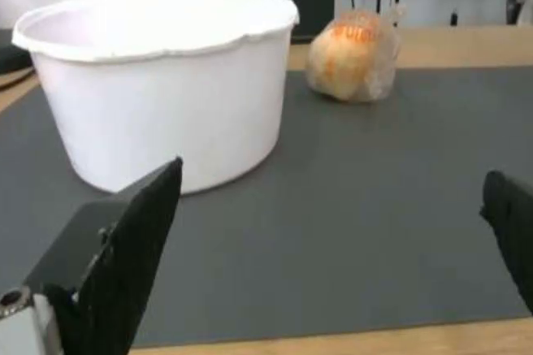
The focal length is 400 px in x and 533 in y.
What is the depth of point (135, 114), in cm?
27.2
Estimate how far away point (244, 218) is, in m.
0.289
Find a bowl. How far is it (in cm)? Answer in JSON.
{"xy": [162, 84], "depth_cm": 26.4}
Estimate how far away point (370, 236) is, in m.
0.273
